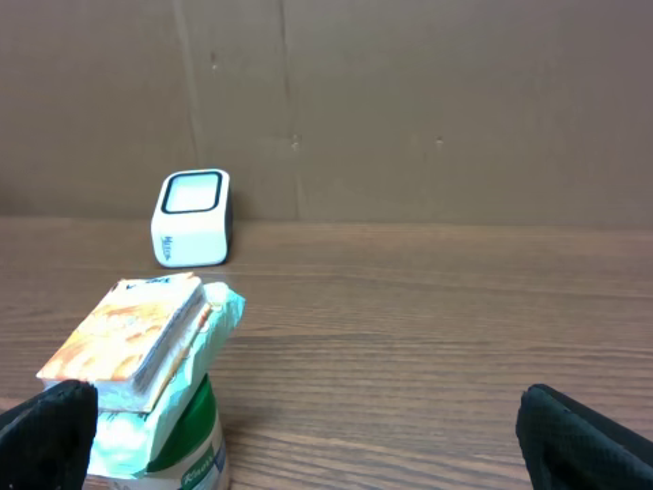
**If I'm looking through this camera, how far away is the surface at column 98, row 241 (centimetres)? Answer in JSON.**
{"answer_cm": 62.8}

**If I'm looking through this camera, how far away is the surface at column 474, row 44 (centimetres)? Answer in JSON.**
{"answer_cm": 51.5}

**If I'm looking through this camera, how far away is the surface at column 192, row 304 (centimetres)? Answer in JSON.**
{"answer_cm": 23.4}

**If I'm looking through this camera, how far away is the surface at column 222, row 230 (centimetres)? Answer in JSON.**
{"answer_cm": 52.1}

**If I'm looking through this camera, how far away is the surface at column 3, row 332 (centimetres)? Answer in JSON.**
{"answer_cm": 43.2}

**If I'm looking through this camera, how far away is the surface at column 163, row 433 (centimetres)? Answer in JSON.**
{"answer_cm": 19.8}

